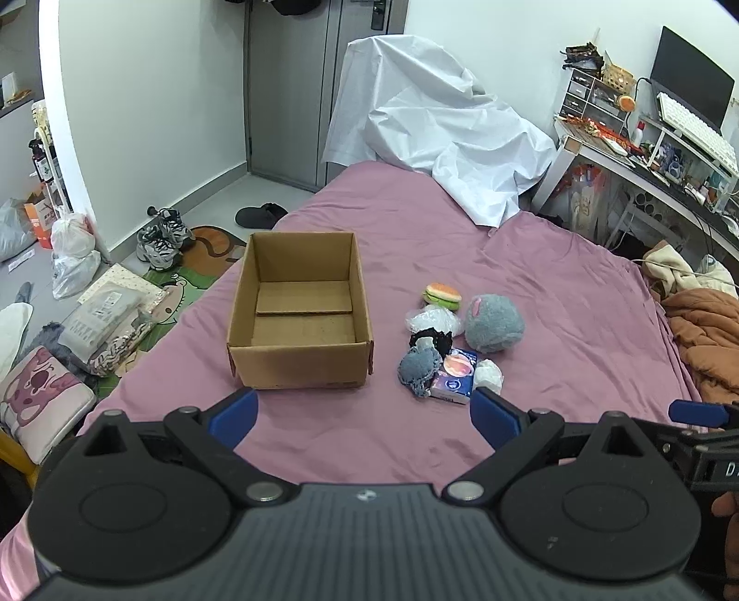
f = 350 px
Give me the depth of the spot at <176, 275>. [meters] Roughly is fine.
Approx. 1.12 meters.

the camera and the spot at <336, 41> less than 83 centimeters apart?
No.

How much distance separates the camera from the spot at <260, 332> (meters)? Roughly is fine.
Approx. 0.46 meters.

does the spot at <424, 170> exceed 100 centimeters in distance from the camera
No.

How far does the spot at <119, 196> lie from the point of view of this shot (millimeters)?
Approx. 1035 millimeters.

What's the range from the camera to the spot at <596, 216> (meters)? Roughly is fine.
Approx. 0.94 meters.

